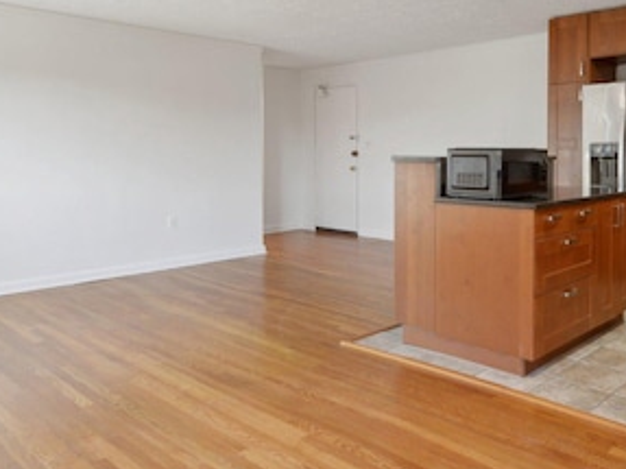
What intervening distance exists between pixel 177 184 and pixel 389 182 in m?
2.63

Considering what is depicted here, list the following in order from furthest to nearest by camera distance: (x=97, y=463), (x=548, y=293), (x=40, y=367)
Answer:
1. (x=40, y=367)
2. (x=548, y=293)
3. (x=97, y=463)

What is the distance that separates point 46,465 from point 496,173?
7.53 feet

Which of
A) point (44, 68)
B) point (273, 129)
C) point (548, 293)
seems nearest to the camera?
point (548, 293)

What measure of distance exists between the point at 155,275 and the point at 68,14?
2467 mm

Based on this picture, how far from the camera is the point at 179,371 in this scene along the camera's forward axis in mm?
3157

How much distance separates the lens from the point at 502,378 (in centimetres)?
282

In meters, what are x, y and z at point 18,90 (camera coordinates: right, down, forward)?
(-2.41, -1.24, 4.95)

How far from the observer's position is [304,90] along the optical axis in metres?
8.18

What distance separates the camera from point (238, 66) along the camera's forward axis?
624cm

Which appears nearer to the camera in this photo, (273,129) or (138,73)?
(138,73)

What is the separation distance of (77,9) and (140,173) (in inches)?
62.4

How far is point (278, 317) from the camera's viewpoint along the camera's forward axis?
406cm

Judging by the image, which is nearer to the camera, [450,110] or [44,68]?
[44,68]

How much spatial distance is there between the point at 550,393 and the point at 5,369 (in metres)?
2.81

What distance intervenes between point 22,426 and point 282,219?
18.8 feet

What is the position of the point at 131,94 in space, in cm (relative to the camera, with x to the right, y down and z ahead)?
(-170, -138, 556)

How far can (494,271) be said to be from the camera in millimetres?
2854

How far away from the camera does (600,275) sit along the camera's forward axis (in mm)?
3175

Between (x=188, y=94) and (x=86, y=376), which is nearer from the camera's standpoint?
(x=86, y=376)

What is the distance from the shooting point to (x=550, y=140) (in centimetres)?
487

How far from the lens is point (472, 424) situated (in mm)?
2401

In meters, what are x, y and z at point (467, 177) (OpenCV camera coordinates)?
(0.86, -0.32, 2.97)
